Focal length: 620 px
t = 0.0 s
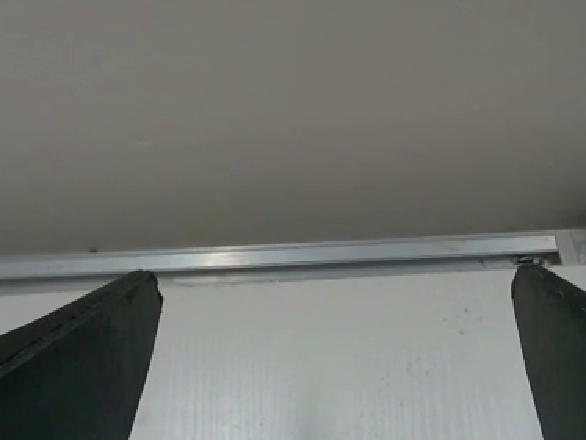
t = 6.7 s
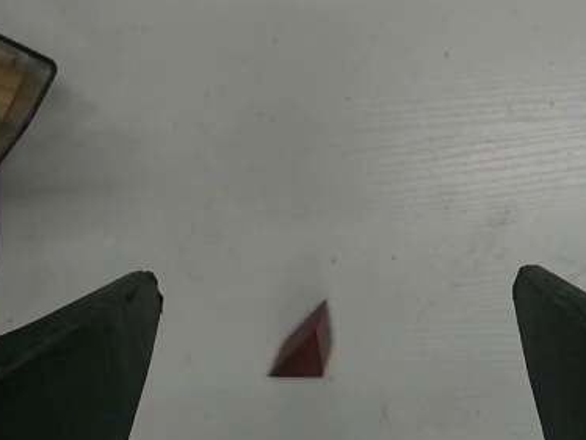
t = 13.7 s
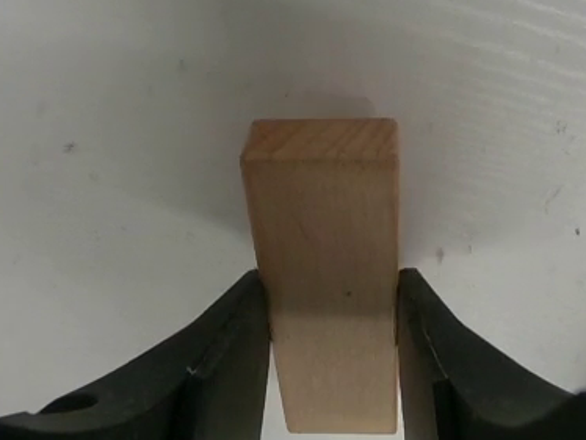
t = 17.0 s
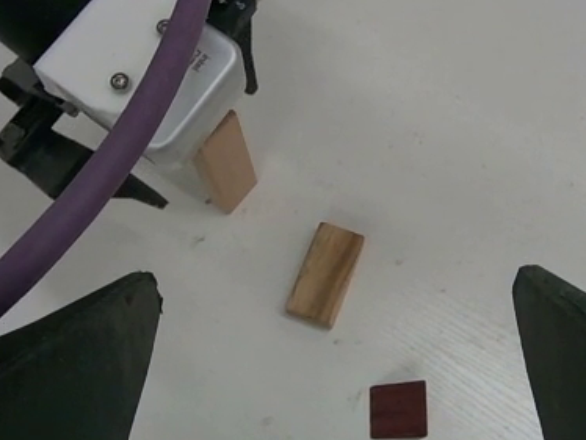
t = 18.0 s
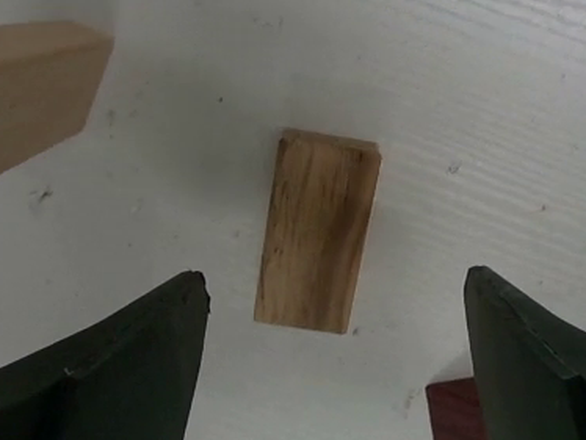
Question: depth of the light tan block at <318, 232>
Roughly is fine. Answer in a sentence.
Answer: Judging by eye, the light tan block at <318, 232> is 182 mm from the camera.

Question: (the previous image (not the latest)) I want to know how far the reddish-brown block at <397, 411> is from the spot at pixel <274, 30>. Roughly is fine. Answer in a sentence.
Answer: Taking depth into account, the reddish-brown block at <397, 411> and the spot at pixel <274, 30> are 282 mm apart.

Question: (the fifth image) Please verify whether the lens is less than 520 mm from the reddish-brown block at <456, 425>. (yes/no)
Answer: yes

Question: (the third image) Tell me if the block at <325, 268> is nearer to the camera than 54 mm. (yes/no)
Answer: no

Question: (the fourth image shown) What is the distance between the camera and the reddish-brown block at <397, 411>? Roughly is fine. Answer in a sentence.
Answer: Measured from the camera, the reddish-brown block at <397, 411> is 347 mm away.

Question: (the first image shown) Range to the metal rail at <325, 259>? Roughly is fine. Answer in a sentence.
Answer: Judging by eye, the metal rail at <325, 259> is 330 mm from the camera.

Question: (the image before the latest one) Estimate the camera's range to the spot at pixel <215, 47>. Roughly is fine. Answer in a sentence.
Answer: The spot at pixel <215, 47> has a depth from the camera of 194 mm.

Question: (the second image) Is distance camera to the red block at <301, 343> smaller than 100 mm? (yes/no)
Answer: no

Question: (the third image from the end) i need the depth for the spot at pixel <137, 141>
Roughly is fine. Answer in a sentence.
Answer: The range from the camera to the spot at pixel <137, 141> is 149 mm.

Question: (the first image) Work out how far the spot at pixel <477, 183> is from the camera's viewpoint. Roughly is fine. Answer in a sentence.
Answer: The image puts the spot at pixel <477, 183> at a depth of 344 mm.

